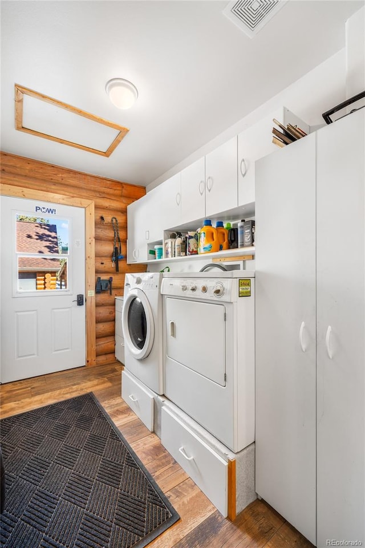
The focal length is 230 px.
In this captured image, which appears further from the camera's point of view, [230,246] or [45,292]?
[45,292]

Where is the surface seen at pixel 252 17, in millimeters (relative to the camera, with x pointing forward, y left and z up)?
(1267, -380, 1395)

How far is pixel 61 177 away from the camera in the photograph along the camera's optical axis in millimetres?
2977

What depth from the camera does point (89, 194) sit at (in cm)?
318

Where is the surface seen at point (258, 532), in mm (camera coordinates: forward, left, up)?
(1084, -354, -1205)

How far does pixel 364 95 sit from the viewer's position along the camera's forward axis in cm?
105

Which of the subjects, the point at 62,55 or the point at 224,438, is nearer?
the point at 224,438

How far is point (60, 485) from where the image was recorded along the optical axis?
4.44ft

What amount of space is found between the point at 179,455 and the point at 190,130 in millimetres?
2651

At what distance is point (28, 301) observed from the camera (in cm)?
276

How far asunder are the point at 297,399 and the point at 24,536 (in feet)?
4.62

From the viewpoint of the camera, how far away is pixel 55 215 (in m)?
2.93

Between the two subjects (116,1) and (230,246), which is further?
(230,246)

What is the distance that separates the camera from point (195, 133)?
229 cm

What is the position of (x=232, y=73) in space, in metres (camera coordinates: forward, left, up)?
(1.62, -0.35, 1.39)

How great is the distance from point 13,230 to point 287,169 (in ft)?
9.50

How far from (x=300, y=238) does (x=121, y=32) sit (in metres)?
1.54

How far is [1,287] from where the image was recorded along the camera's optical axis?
8.54 feet

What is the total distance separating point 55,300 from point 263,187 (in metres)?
2.76

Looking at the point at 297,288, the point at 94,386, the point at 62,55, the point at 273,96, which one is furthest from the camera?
the point at 94,386

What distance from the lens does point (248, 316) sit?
1.21 metres

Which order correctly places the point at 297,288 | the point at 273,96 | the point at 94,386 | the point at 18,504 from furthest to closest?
the point at 94,386 > the point at 273,96 > the point at 18,504 > the point at 297,288

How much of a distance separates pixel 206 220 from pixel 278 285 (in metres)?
1.13
